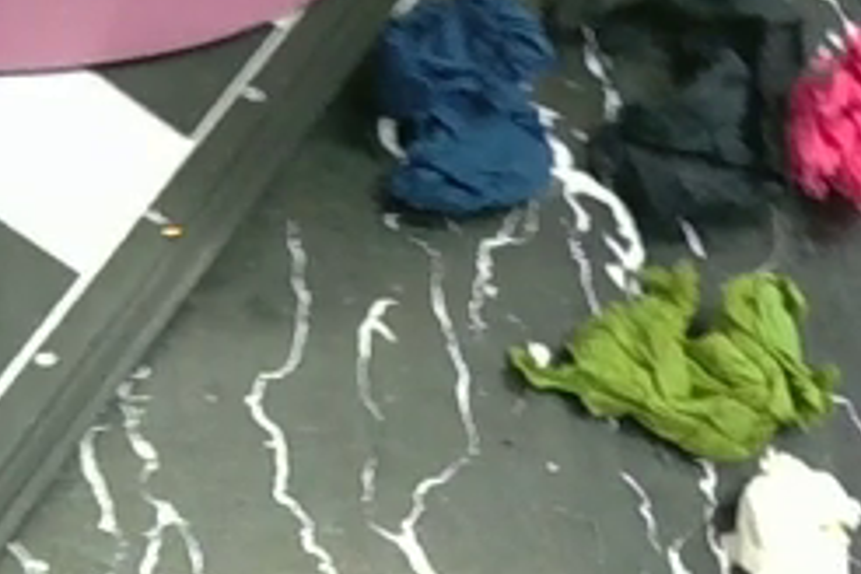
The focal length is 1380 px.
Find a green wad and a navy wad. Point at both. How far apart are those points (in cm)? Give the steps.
Green wad: at (680, 358), depth ≈ 31.3 cm
Navy wad: at (460, 99), depth ≈ 30.8 cm
Offset in the image plane ≈ 7.6 cm
Depth offset = 31.3 − 30.8 = 0.5 cm
Straight-line distance = √(offset in the image plane² + depth offset²) = √(7.6² + 0.5²) = 7.6 cm
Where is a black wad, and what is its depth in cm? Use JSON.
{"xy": [705, 99], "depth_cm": 33.7}
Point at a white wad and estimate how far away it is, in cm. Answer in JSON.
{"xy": [785, 554], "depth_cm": 31.5}
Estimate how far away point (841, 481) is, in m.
0.348
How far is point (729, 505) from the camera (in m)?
0.328
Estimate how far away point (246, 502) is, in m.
0.268
